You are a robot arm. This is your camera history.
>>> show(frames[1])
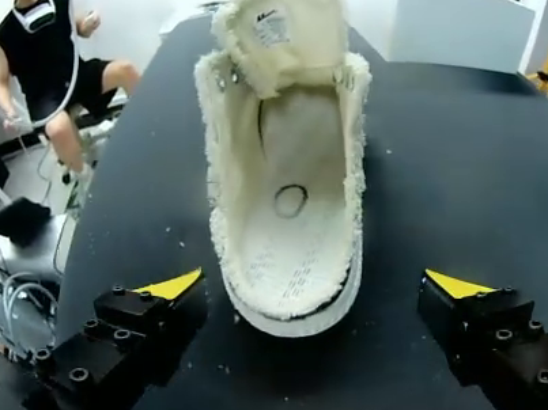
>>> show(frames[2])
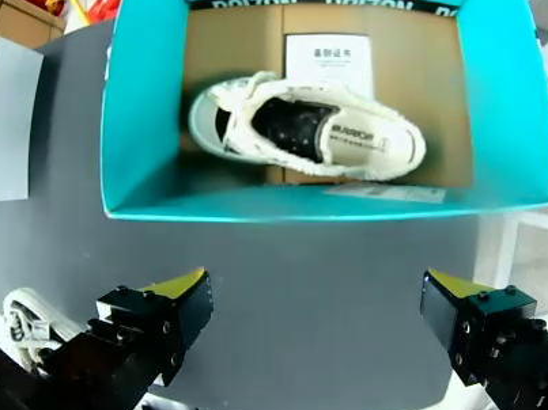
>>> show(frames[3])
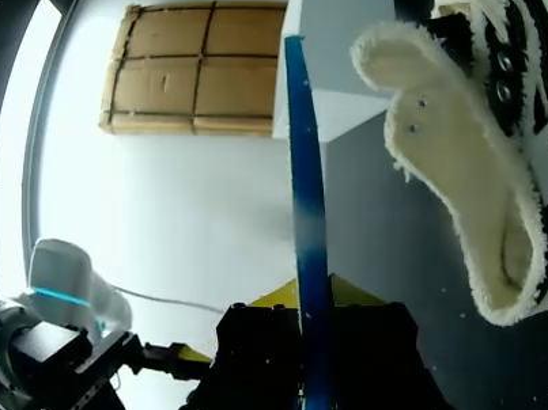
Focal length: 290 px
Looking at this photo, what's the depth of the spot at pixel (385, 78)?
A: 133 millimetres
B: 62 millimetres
A
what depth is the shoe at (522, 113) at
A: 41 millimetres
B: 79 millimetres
B
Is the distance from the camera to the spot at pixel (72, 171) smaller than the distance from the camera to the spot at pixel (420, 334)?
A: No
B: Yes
A
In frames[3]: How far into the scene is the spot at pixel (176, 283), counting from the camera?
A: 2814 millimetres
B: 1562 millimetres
B
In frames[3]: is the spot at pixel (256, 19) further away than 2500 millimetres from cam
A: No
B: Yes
A
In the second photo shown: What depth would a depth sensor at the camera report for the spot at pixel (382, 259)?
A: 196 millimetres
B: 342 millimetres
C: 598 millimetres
B
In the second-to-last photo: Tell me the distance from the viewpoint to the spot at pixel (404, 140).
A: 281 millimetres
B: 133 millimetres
A
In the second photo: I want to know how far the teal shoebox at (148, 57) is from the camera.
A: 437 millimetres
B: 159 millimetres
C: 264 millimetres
C
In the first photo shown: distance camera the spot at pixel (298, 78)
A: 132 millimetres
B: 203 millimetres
B
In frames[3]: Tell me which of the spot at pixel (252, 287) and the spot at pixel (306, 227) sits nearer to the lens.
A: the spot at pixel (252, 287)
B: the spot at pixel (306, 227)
B
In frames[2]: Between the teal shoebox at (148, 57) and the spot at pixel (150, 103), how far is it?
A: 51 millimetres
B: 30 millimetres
A
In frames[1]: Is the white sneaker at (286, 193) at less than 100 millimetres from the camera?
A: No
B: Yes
A
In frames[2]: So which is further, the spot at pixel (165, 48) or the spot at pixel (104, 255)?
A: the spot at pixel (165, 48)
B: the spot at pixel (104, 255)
B
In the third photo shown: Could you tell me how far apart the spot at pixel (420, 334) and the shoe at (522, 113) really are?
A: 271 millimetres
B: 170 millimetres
A
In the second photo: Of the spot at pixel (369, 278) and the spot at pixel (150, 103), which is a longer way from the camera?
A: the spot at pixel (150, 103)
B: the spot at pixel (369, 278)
B
